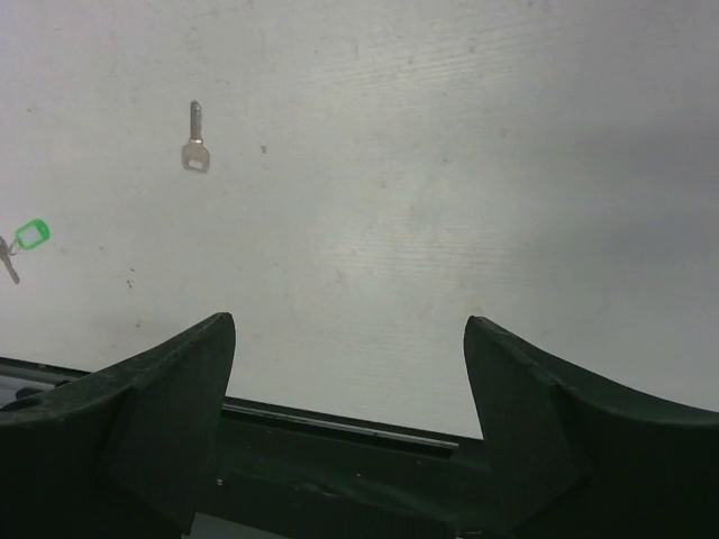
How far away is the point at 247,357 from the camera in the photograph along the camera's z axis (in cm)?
39.1

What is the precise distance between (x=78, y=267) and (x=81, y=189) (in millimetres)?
84

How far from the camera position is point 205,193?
352mm

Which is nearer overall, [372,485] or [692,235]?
[692,235]

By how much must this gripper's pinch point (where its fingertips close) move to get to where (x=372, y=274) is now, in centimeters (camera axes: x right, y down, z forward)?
(1.4, -1.4, 17.3)

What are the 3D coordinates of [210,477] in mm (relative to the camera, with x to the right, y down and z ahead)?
(-153, 220, 459)

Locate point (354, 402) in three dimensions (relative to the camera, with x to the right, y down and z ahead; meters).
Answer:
(-0.002, 0.111, 0.365)

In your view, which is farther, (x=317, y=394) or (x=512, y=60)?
(x=317, y=394)

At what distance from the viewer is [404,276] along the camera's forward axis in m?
0.314

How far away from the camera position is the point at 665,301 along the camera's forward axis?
0.259m

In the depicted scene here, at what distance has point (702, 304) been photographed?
0.830 ft

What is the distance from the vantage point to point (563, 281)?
277mm

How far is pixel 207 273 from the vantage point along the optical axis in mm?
377

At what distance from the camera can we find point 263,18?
29.2 centimetres

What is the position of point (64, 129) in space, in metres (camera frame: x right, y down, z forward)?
(-0.257, -0.122, 0.385)

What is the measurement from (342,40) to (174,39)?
133 mm

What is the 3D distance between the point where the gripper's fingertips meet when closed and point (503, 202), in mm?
167

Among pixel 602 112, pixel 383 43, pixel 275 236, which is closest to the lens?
pixel 602 112

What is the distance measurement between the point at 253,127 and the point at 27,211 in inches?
11.17

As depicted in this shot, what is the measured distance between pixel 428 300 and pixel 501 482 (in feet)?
0.666

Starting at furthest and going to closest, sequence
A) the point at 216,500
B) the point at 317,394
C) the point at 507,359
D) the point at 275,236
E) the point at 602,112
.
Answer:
1. the point at 216,500
2. the point at 317,394
3. the point at 275,236
4. the point at 602,112
5. the point at 507,359

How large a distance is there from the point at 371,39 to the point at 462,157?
92mm

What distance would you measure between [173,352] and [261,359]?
290 mm

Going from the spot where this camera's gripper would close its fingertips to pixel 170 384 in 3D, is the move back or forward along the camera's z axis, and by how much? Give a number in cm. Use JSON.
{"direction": "back", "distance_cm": 5.3}

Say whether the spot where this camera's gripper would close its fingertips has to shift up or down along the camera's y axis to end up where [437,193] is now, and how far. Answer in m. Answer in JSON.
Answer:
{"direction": "up", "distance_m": 0.067}

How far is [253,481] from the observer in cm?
43.7
